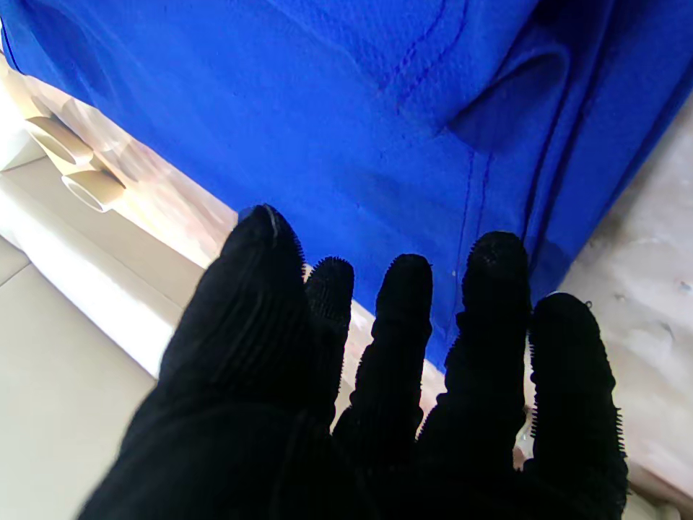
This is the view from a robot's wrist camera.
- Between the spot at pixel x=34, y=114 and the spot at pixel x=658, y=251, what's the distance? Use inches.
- 37.2 inches
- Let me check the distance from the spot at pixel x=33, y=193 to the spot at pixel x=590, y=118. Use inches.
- 29.5 inches
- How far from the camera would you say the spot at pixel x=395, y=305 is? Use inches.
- 5.2 inches
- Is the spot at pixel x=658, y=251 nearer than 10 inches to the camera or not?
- Yes
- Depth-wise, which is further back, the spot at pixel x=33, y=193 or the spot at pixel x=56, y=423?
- The spot at pixel x=33, y=193
